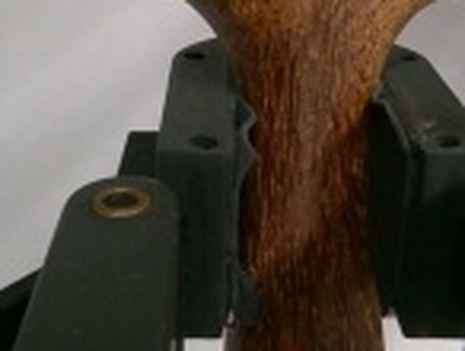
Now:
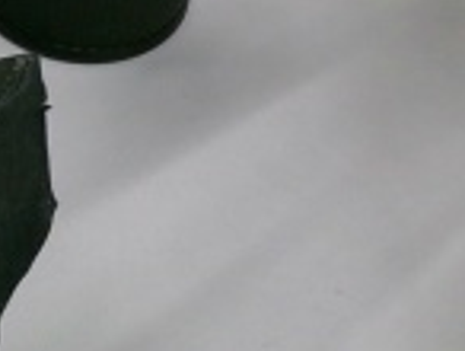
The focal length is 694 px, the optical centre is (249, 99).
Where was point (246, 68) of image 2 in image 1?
out of view
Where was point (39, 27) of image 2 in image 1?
out of view
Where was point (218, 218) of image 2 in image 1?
out of view
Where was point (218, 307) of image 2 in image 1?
out of view
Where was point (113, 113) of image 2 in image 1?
out of view
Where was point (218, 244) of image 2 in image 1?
out of view
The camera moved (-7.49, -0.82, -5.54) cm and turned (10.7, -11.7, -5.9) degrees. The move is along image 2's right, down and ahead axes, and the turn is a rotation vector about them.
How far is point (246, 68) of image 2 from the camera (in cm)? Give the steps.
Match in image 1: out of view, so can't triangulate
Estimated depth ≈ 26.6 cm
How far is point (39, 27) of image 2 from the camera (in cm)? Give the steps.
Match in image 1: out of view, so can't triangulate
Estimated depth ≈ 23.8 cm
